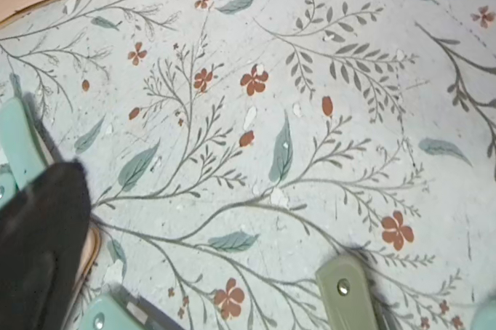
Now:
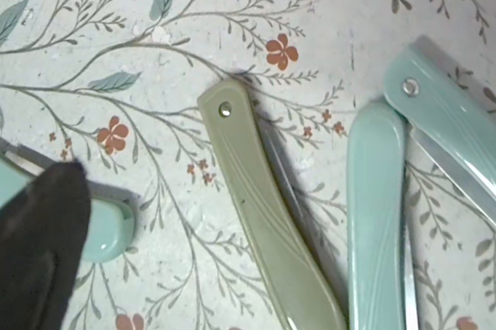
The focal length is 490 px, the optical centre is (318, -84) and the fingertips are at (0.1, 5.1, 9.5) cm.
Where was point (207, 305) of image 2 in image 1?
out of view
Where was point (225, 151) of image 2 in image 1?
out of view
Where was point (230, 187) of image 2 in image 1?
out of view
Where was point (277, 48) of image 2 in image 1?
[392, 226]
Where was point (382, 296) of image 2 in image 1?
out of view
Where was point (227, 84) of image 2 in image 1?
[344, 259]
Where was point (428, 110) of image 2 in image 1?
out of view
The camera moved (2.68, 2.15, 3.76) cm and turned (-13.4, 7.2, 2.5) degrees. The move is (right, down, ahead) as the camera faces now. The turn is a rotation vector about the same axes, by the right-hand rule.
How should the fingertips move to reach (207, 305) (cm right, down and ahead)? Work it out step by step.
Match in image 1: out of view, so can't triangulate
Estimated depth ~ 19.8 cm
Right of the camera ~ -4.5 cm
Down from the camera ~ 14.7 cm
From the fingertips = (right, down, depth) - fingertips = (-4.5, 14.7, 19.8) - (0.1, 5.1, 9.5) = (-4.6, 9.6, 10.3) cm
If I closed now, would that point be between the fingertips? no
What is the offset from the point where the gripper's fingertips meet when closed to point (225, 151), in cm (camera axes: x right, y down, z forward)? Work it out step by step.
Match in image 1: out of view, so can't triangulate
Estimated depth ~ 20.1 cm
Right of the camera ~ -3.8 cm
Down from the camera ~ 9.0 cm
From the fingertips = (right, down, depth) - fingertips = (-3.8, 9.0, 20.1) - (0.1, 5.1, 9.5) = (-3.9, 3.9, 10.6) cm
If I closed now, would that point be between the fingertips? no
